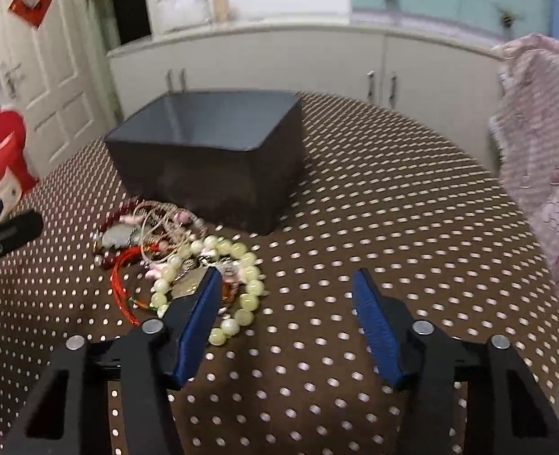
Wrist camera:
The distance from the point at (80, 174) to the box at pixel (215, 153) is 24.5 centimeters.
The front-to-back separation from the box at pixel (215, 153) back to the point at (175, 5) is 80.3 centimeters.
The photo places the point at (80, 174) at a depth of 27.6 centimeters.
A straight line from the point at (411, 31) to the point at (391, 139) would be 61.9 centimeters long.
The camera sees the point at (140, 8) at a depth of 139.3 centimeters.
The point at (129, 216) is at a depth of 19.4 centimeters.
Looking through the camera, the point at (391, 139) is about 26.7 centimeters away.
